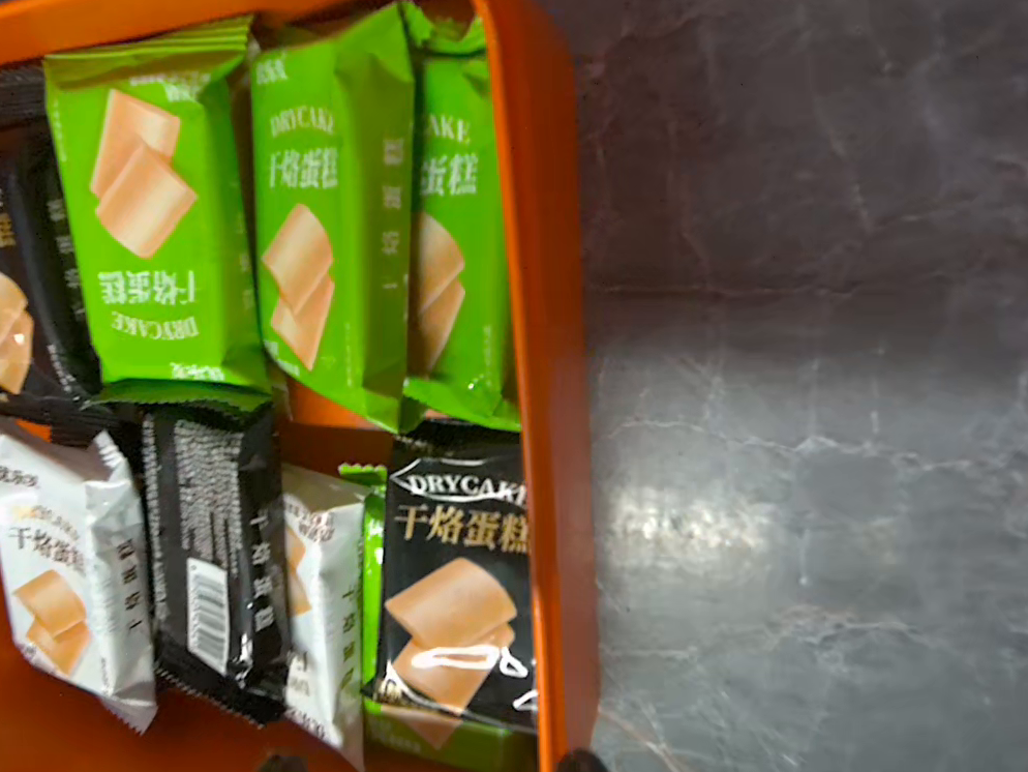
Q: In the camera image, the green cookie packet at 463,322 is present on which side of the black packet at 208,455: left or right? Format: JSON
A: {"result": "right"}
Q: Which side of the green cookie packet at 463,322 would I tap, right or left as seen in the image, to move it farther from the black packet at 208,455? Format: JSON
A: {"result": "left"}
